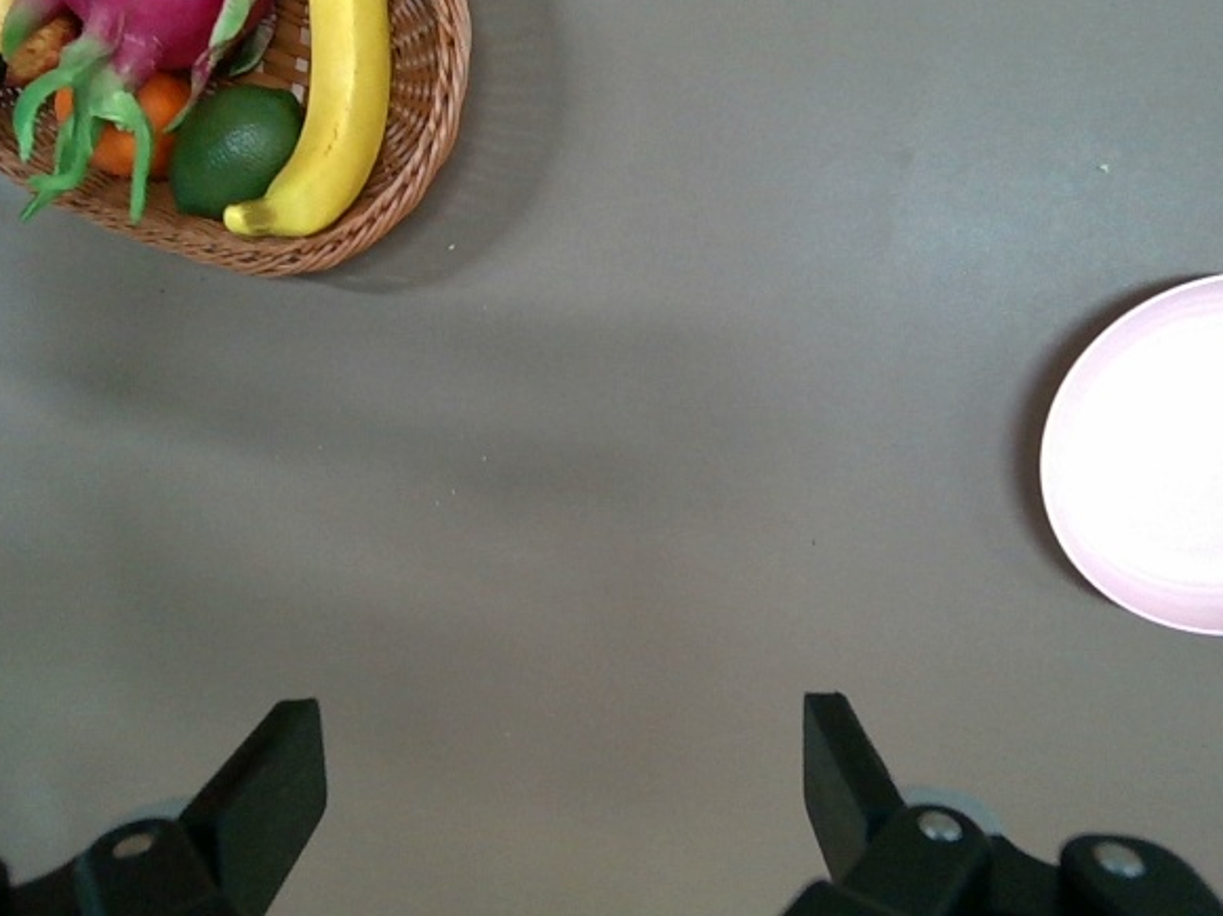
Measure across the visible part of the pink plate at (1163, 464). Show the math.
Actual size ≈ 18.3 cm
Edge pixels: (1163, 293), (1163, 624)
Size in pixels = 624 − 293 = 331 px
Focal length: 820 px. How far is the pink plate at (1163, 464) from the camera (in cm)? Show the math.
Depth = focal length × actual size / size in pixels = 820 × 18.3 / 331 = 45.3 cm
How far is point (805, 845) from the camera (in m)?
0.530
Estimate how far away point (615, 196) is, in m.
0.485
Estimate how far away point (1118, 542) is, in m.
0.454
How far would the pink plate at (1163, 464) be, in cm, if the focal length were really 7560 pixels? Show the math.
Depth = focal length × actual size / size in pixels = 7560 × 18.3 / 331 = 418.0 cm
